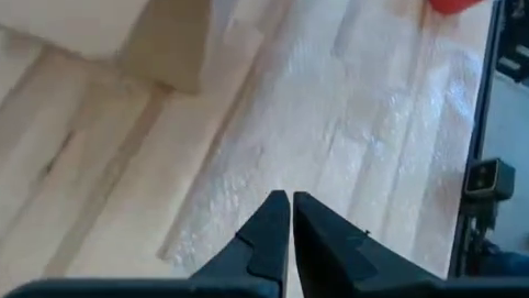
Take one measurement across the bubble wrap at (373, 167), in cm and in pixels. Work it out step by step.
Real size ~ 30.3 cm
Opposite edges: (236, 113), (457, 201)
Size in pixels = sqrt((457 - 236)**2 + (201 - 113)**2) = 238 px
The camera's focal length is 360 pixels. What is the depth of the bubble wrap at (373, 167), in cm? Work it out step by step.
Distance = focal length * real size / size in pixels = 360 * 30.3 / 238 = 45.8 cm
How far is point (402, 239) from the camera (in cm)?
42.0
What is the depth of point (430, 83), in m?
0.505
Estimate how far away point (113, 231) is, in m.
0.359
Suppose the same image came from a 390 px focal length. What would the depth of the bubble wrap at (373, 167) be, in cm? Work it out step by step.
Distance = focal length * real size / size in pixels = 390 * 30.3 / 238 = 49.7 cm
